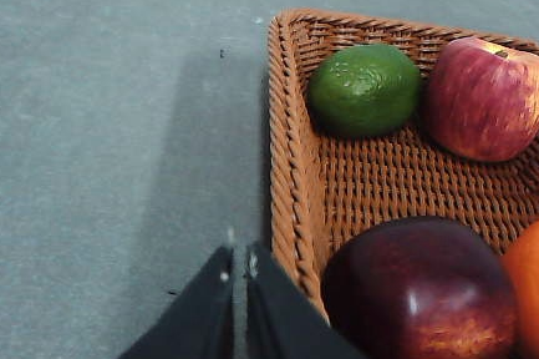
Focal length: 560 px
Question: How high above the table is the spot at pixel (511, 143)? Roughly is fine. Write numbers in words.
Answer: forty-one millimetres

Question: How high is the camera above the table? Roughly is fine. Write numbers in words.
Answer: two hundred eleven millimetres

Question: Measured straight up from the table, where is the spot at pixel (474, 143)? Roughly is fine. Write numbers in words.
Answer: thirty-six millimetres

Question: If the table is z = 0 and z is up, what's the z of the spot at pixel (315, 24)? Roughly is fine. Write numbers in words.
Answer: fifty-nine millimetres

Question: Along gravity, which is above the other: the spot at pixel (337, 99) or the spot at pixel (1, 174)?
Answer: the spot at pixel (337, 99)

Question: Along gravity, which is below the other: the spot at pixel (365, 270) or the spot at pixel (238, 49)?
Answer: the spot at pixel (238, 49)

